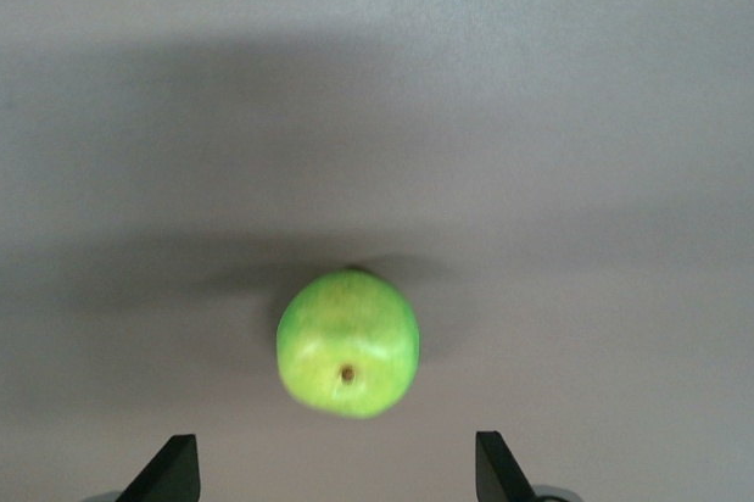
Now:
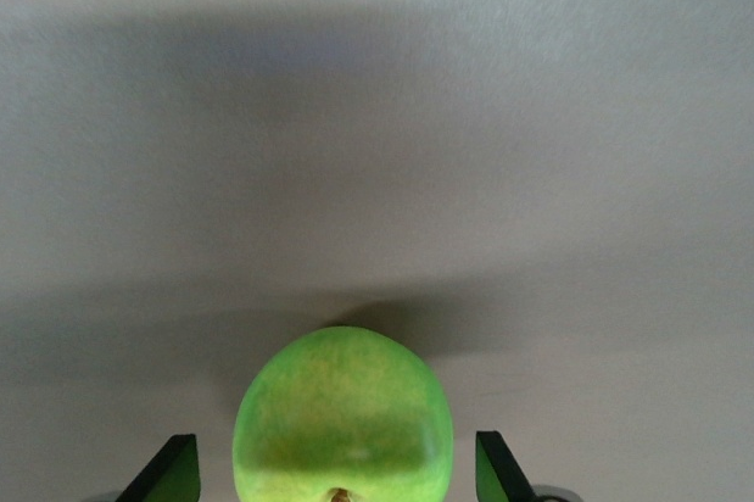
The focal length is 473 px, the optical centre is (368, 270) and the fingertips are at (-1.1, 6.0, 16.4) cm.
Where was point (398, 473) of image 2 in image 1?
[385, 349]
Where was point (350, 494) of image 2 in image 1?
[354, 368]
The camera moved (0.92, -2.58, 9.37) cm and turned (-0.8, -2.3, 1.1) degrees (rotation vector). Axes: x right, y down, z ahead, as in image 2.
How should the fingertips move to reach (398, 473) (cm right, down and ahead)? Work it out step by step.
In image 1: (385, 349)
Lens distortion: small
With the camera's turn undone = (385, 349) rotated by (0.8, 2.3, -1.1) degrees = (405, 342)
Shift in y = 342 − 473 = -131 px
Pixels from centre = 342 − 270 = 72 px
Depth = (focal length × move down − pixels from centre × move ahead) / shift = (473 × (-2.58) − 72 × 9.37) / (-131) = (-1220.34 − 674.64) / (-131) = -1894.98 / (-131) = 14.5 cm
Right of the camera = (x − centre x) × depth / focal length = (398 − 368) × 14.5 / 473 = 0.9 cm
Down from the camera = (y − centre y) × depth / focal length = (473 − 270) × 14.5 / 473 = 6.2 cm
Offset = (right, down, depth) − fingertips = (0.9, 6.2, 14.5) − (-1.1, 6.0, 16.4) = (2.0, 0.2, -1.9) cm
Would closing now pinch that exact spot? maybe
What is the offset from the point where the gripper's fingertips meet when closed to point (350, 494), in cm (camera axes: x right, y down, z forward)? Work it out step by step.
In image 1: (354, 368)
Lens distortion: small
With the camera's turn undone = (354, 368) rotated by (0.8, 2.3, -1.1) degrees = (375, 361)
Shift in y = 361 − 494 = -133 px
Pixels from centre = 361 − 270 = 91 px
Depth = (focal length × move down − pixels from centre × move ahead) / shift = (473 × (-2.58) − 91 × 9.37) / (-133) = (-1220.34 − 852.67) / (-133) = -2073.01 / (-133) = 15.6 cm
Right of the camera = (x − centre x) × depth / focal length = (350 − 368) × 15.6 / 473 = -0.6 cm
Down from the camera = (y − centre y) × depth / focal length = (494 − 270) × 15.6 / 473 = 7.4 cm
Offset = (right, down, depth) − fingertips = (-0.6, 7.4, 15.6) − (-1.1, 6.0, 16.4) = (0.5, 1.4, -0.8) cm
Would closing now pinch that exact spot? maybe
